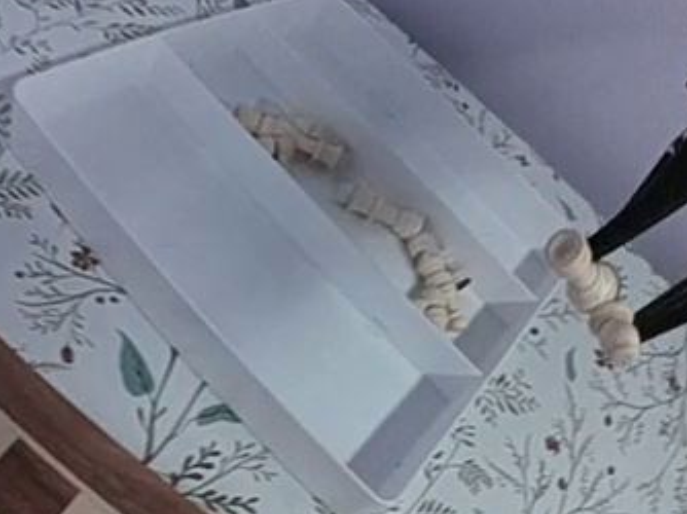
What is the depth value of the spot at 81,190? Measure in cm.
30.5
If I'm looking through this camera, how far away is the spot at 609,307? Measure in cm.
20.7
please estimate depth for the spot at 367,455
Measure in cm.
32.9
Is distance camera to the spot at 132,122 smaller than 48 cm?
Yes.
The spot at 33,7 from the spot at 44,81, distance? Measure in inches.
4.2
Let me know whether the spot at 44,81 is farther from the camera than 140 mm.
Yes.
